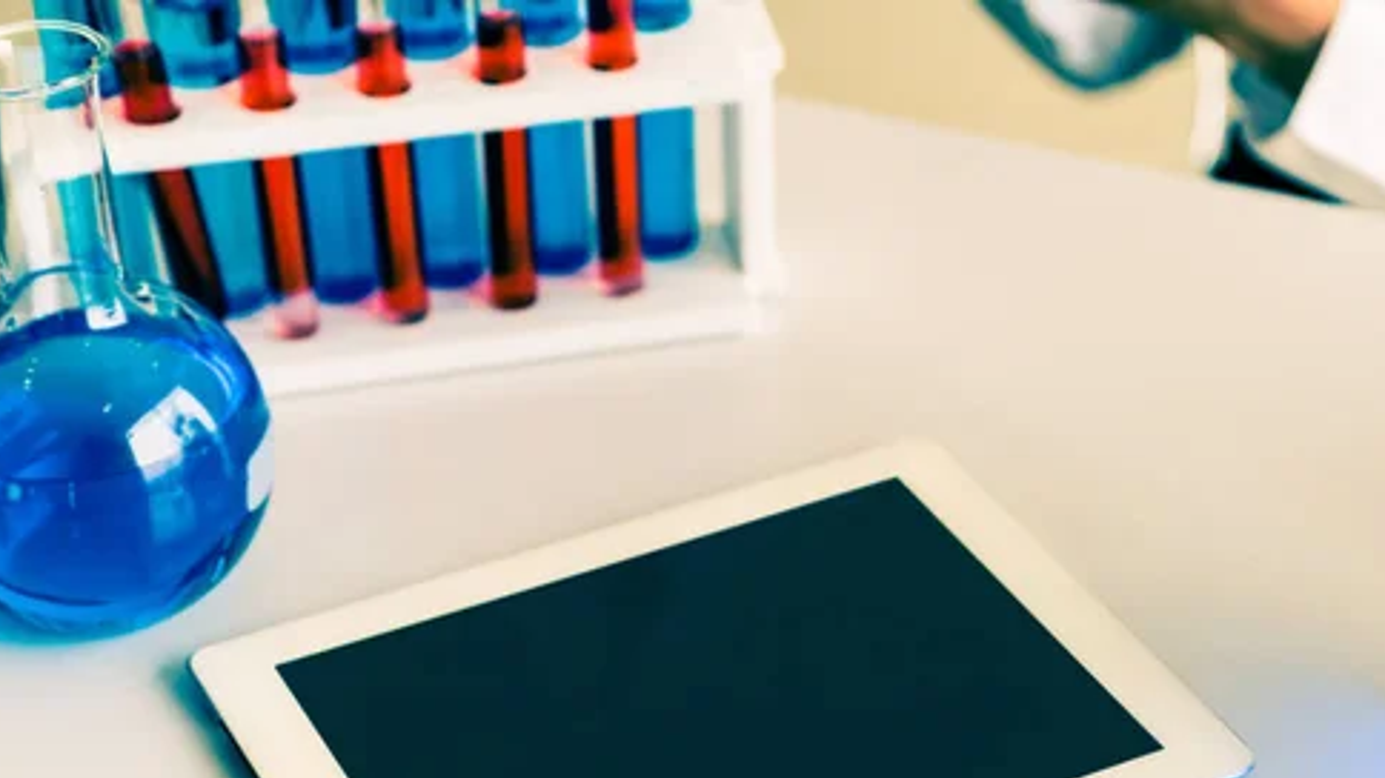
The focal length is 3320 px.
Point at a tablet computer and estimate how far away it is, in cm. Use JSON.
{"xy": [702, 736], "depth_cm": 92.6}
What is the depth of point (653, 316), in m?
1.068
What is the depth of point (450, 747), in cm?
92.1
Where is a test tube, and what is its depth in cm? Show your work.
Pixel: (175, 181)
Edge pixels: (127, 10), (210, 310)
Span in the image = √((210 - 127)² + (310 - 10)²) = 311 px
Real span ≈ 9.7 cm
Depth = focal length · real span / span in the image = 3320 · 9.7 / 311 = 103.5 cm
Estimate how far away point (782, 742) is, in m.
0.925
